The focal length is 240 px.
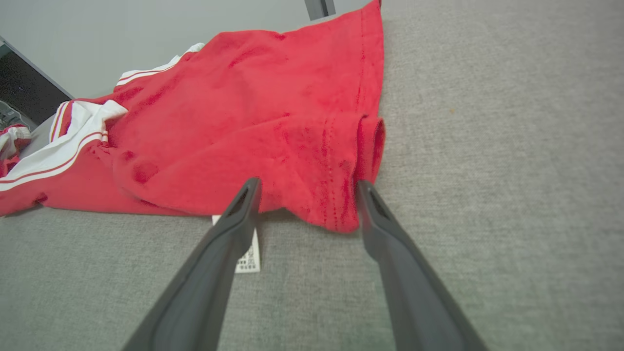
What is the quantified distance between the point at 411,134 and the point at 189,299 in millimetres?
132

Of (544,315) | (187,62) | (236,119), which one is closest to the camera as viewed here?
(544,315)

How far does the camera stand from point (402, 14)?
0.236m

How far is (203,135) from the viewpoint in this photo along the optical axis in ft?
0.624

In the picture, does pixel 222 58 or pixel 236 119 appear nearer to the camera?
pixel 236 119

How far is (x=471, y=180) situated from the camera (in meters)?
0.115

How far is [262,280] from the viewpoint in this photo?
0.119 meters

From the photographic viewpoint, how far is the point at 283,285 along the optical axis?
114 millimetres

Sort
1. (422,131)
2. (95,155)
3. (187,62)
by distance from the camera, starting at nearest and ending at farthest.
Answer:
(422,131)
(95,155)
(187,62)

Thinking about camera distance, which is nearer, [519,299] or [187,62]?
[519,299]

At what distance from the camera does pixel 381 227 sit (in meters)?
0.079

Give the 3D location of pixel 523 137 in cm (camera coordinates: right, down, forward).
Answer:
(11.0, -1.8, 11.9)

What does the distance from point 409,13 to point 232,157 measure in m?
0.227

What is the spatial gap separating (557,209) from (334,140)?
10.1 cm

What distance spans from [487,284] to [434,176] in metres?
0.052

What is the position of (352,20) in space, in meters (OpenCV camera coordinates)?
(0.038, -0.138, 0.214)

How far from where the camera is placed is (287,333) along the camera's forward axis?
10.3cm

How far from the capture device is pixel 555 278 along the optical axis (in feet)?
0.281

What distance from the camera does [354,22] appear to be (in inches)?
8.22

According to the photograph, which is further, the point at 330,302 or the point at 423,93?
the point at 423,93

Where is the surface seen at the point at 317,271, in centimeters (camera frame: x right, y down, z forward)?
(0.3, 4.7, 11.3)

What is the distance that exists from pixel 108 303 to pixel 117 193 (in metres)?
0.080
